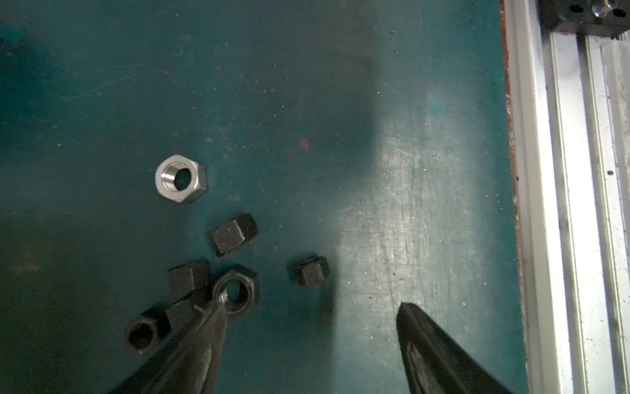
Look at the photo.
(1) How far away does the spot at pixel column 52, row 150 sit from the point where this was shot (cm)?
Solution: 12.9 cm
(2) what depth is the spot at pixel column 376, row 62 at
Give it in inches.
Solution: 6.0 in
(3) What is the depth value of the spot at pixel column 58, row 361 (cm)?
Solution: 11.8 cm
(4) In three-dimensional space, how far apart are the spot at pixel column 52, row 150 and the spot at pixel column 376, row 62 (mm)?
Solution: 206 mm
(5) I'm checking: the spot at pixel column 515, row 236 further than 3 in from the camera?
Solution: yes
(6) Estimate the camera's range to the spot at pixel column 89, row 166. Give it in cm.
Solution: 12.9 cm
